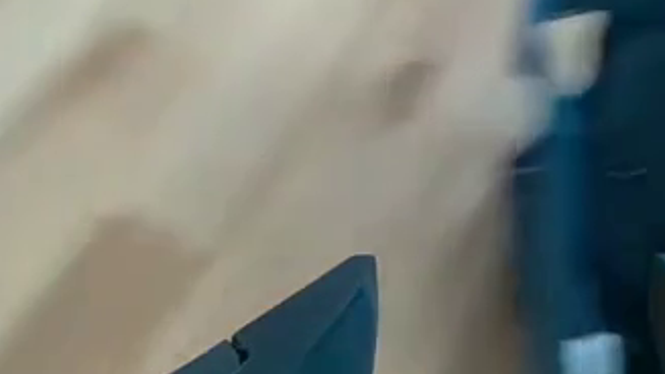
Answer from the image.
The scene depth at pixel (x=468, y=328) is 9.5 inches.
Along the camera's viewing axis, pixel (x=177, y=72) is 10.7 inches out.
From pixel (x=123, y=212) to pixel (x=352, y=271) it is 6.7 inches.
Between pixel (x=116, y=236) and pixel (x=352, y=271), the one that comes first in depth is pixel (x=352, y=271).
The 3D distance between pixel (x=116, y=236) and pixel (x=468, y=328) comes to 5.1 inches.
